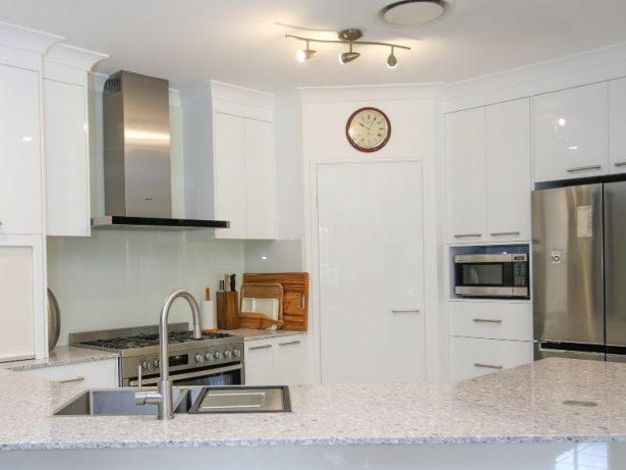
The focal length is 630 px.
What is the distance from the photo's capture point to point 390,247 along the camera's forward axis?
14.0ft

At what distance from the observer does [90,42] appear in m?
3.23

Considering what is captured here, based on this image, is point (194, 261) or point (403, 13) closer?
point (403, 13)

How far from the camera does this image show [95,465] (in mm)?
1691

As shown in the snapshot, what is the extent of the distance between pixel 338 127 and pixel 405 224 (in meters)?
0.79

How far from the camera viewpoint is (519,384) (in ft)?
7.38

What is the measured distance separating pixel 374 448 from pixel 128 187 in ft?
8.04

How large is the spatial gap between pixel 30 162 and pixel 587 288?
122 inches

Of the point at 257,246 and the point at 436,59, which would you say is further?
the point at 257,246

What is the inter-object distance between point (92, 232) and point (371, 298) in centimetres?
186

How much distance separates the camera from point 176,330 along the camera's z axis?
4.11 m

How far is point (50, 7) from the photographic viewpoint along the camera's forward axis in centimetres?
278

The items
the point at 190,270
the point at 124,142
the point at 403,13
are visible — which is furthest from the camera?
the point at 190,270

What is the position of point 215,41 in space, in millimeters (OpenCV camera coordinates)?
(-519, -1013, 3309)

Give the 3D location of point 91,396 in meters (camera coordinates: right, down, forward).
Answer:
(-0.81, 0.59, 2.19)

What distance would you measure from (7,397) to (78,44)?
1.96 meters

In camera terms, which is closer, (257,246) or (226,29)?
(226,29)

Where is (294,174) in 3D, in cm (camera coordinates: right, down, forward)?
(-13, -41, 436)

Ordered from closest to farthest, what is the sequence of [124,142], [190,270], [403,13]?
[403,13] → [124,142] → [190,270]

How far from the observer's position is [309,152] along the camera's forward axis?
14.1 ft

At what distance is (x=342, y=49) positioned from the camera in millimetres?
3536

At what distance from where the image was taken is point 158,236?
4157 millimetres

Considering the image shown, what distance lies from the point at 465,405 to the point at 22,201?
7.48ft
